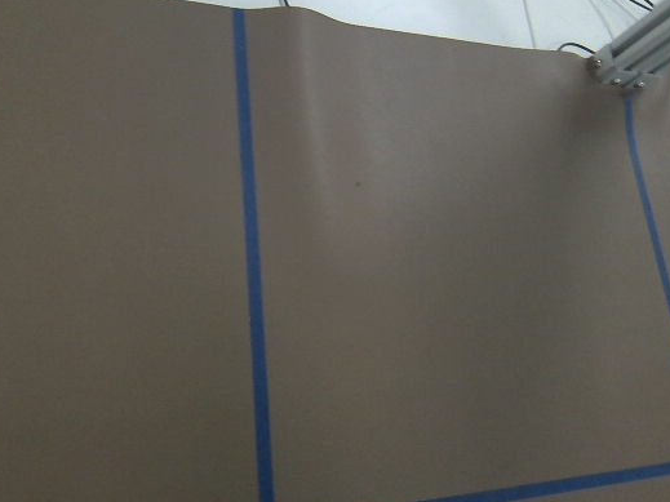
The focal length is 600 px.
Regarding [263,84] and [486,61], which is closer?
[263,84]

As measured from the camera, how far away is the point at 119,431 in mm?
365

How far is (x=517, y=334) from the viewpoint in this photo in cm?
49.4

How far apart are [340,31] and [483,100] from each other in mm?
145

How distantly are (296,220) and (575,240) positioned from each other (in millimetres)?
263

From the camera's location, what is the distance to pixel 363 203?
1.571 ft

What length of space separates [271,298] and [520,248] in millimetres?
229

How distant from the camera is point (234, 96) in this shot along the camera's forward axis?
0.466 metres

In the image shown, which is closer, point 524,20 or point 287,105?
point 287,105

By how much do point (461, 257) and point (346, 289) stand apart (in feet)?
0.356

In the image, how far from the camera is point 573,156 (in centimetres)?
57.8

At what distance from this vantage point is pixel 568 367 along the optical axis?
19.82 inches

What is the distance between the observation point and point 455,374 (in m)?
0.462

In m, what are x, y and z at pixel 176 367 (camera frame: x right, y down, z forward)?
(-0.104, 0.076, 0.389)

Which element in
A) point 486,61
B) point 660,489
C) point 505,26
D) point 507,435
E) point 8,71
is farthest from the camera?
point 505,26

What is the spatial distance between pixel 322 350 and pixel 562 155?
310mm

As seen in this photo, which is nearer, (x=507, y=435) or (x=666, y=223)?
(x=507, y=435)

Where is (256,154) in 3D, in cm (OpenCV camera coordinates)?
(-6.0, -7.4, 45.7)

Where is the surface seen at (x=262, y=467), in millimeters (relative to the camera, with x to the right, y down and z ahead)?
(-48, 143, 389)

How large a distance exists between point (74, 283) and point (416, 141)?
29.6 cm

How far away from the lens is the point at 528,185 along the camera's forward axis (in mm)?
547

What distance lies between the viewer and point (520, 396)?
478 mm

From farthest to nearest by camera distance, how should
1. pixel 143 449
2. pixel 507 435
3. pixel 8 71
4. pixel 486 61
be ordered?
pixel 486 61, pixel 507 435, pixel 8 71, pixel 143 449
